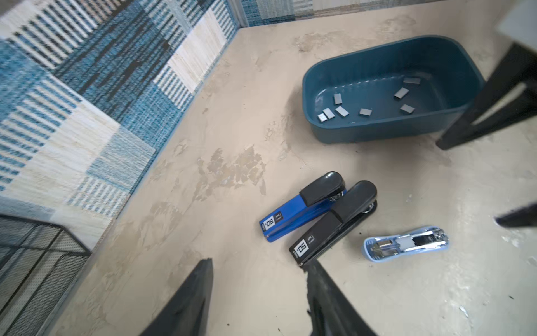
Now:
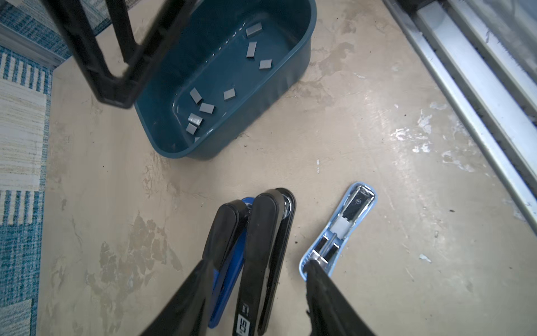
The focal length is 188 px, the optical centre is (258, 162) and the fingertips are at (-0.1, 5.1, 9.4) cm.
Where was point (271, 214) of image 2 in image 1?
[366, 197]
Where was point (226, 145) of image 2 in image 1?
[342, 143]
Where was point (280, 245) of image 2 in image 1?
[349, 226]
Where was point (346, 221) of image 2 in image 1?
[412, 243]
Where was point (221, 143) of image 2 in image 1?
[339, 138]
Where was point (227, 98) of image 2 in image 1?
[362, 113]
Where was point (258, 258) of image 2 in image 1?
[340, 216]
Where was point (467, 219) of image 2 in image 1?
[524, 311]
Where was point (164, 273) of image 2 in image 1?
[251, 189]
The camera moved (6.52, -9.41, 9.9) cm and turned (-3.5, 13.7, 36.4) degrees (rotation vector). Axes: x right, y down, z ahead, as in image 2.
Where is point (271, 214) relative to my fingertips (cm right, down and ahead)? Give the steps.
Same point in image 1: (366, 197)
Lens distortion: small
Corrected for the turn = (366, 197) rotated by (3.5, -13.7, -36.4) degrees = (311, 132)
Parallax in y = 132 - 214 = -82 px
Pixels from centre = 132 - 162 = -30 px
Depth = (focal length * move down - pixels from centre * move ahead) / parallax = (188 * (-9.41) - (-30) * 9.9) / (-82) = (-1769.08 - (-297)) / (-82) = -1472.08 / (-82) = 18.0 cm
Right of the camera ~ 1.2 cm
Down from the camera ~ 4.7 cm
From the fingertips = (right, down, depth) - fingertips = (1.2, 4.7, 18.0) - (-0.1, 5.1, 9.4) = (1.3, -0.4, 8.6) cm
Between the fingers? no
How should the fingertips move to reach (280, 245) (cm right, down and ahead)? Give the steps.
Same point in image 1: (349, 226)
Lens distortion: small
Corrected for the turn = (349, 226) rotated by (3.5, -13.7, -36.4) degrees = (315, 162)
Parallax in y = 162 - 245 = -83 px
Pixels from centre = 162 - 162 = 0 px
Depth = (focal length * move down - pixels from centre * move ahead) / parallax = (188 * (-9.41) - 0 * 9.9) / (-83) = (-1769.08 - 0) / (-83) = -1769.08 / (-83) = 21.3 cm
Right of the camera ~ 2.6 cm
Down from the camera ~ 8.8 cm
From the fingertips = (right, down, depth) - fingertips = (2.6, 8.8, 21.3) - (-0.1, 5.1, 9.4) = (2.7, 3.7, 11.9) cm
Between the fingers? no
